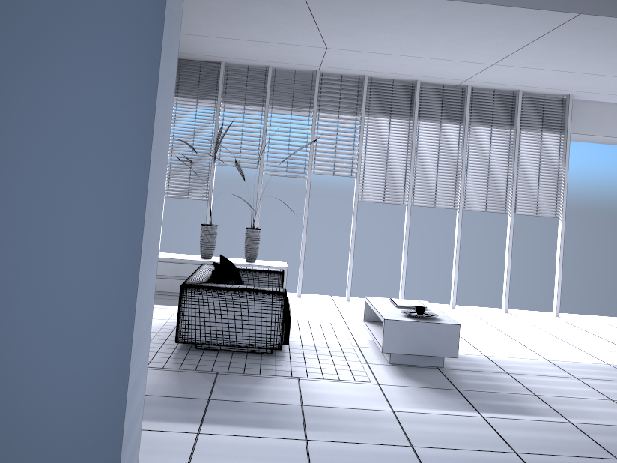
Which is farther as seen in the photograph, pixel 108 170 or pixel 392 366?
pixel 392 366

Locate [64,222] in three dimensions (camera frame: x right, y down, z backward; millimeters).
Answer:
(-954, -36, -2614)

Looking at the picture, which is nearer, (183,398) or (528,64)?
(183,398)

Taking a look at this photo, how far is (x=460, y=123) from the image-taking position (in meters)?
9.03

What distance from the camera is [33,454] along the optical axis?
8.74 ft

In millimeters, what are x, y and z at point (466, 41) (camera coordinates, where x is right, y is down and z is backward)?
(1605, -1924, -6519)

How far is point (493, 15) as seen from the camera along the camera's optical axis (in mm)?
5534

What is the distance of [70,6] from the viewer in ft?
8.41

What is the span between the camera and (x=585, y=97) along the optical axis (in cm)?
909

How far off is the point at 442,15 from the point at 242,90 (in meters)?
3.80

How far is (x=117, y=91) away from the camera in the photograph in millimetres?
2594

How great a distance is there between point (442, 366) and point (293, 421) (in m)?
2.04

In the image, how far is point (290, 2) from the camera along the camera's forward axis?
5.68m

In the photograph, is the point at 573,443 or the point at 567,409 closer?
the point at 573,443

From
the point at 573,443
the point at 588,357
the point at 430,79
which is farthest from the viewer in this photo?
the point at 430,79

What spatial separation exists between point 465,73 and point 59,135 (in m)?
6.49

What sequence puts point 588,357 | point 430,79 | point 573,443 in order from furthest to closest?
point 430,79 → point 588,357 → point 573,443

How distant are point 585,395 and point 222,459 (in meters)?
3.14

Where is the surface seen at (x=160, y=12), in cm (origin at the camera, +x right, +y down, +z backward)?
(-60, -88, -258)

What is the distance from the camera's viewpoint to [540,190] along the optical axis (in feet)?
30.0

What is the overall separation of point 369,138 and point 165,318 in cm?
377

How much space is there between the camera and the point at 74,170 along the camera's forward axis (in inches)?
103

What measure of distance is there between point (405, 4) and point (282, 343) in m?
3.04
